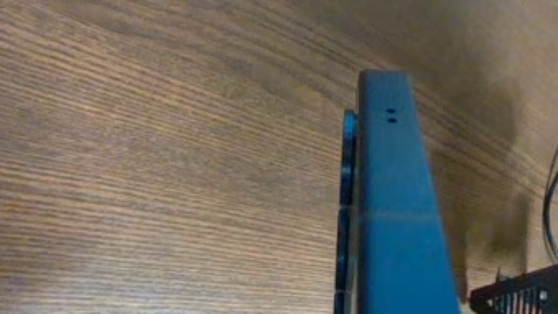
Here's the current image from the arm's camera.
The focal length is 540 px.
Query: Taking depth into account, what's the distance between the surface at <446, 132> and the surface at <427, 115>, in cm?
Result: 2.4 cm
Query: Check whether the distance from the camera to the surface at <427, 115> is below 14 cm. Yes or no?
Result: no
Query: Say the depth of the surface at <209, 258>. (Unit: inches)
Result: 9.2 in
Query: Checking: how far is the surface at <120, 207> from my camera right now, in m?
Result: 0.210 m
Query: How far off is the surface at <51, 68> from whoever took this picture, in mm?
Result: 195 mm
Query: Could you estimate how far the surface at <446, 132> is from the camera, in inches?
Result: 13.4 in
